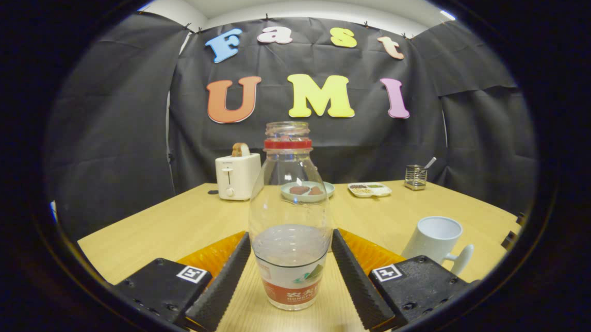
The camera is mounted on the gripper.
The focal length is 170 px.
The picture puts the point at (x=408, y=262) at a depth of 6.6cm.
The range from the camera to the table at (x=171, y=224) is 33.3cm.
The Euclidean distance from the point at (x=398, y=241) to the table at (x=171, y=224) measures 54.0cm.
